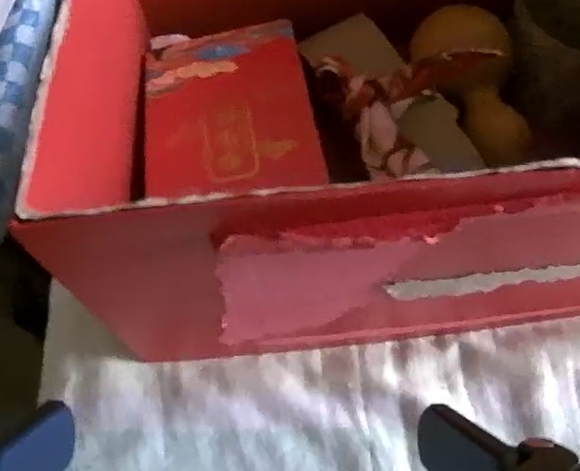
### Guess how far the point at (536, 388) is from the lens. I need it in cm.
23.2 cm

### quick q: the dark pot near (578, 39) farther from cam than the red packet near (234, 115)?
yes

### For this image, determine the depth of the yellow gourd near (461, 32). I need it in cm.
26.9 cm

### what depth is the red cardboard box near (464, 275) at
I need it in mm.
190 mm

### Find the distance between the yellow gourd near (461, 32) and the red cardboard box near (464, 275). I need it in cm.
14.4 cm

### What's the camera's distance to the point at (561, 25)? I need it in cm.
30.7 cm

